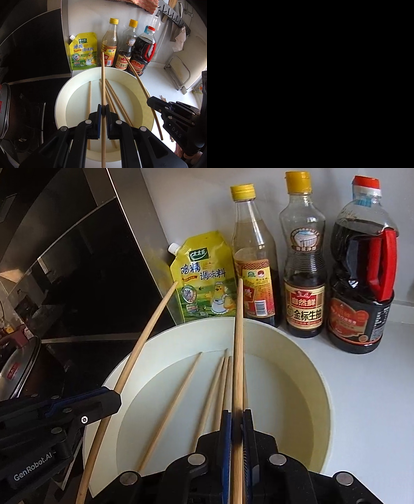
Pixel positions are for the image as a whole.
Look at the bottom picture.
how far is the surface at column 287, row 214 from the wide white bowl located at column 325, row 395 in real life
21.8cm

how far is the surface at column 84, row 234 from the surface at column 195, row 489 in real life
42.6cm

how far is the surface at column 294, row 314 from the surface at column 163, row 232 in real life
28.0cm

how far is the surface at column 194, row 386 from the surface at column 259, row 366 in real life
9.4cm

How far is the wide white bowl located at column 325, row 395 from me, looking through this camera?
17.0cm

